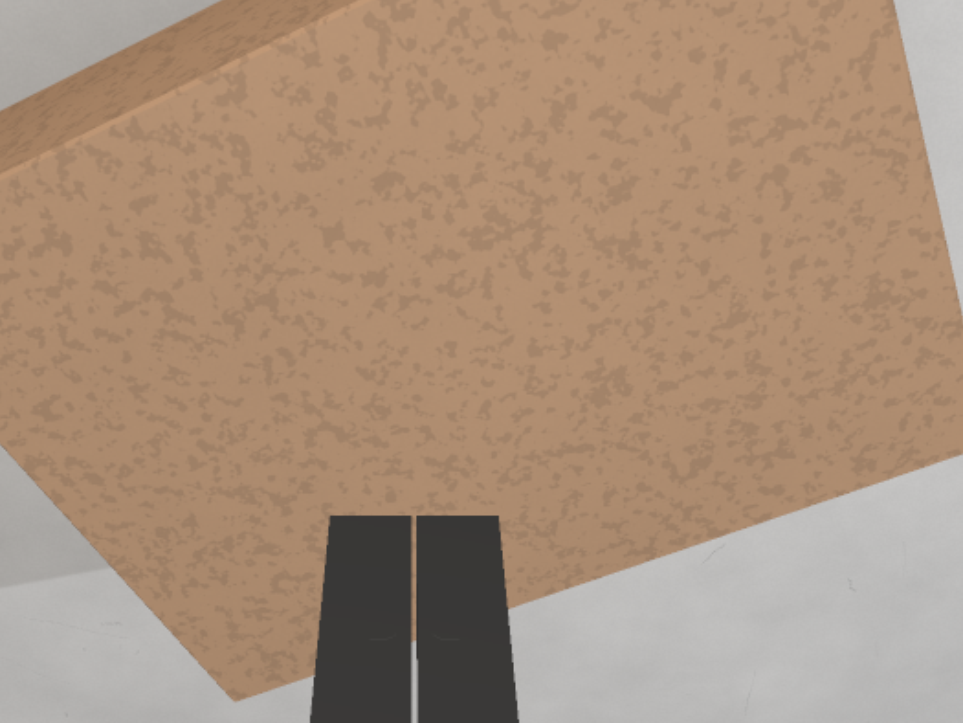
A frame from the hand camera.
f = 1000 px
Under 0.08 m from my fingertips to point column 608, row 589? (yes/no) No
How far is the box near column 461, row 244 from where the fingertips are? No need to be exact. 0.06 m
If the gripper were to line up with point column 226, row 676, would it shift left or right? Left
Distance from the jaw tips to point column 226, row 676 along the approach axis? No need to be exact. 0.05 m
